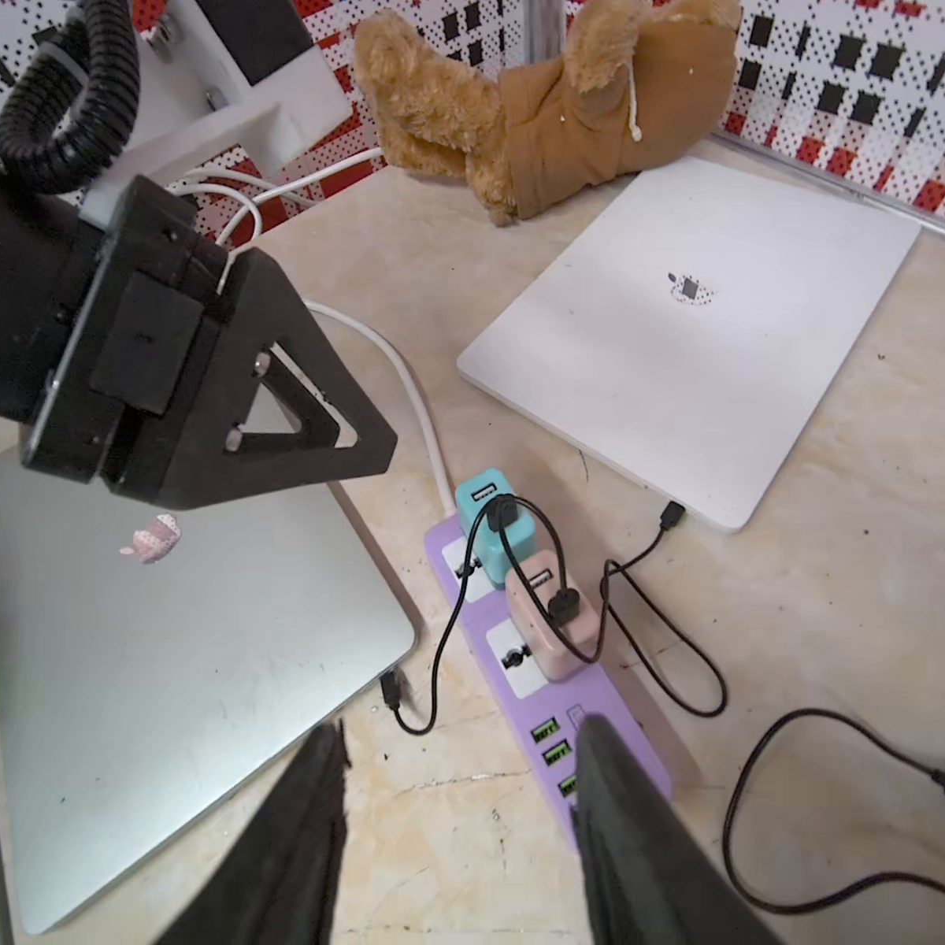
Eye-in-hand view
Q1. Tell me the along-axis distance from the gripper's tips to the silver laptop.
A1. around 160 mm

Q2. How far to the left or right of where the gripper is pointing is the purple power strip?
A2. 42 mm to the right

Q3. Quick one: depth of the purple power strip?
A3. around 241 mm

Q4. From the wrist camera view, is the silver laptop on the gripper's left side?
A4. yep

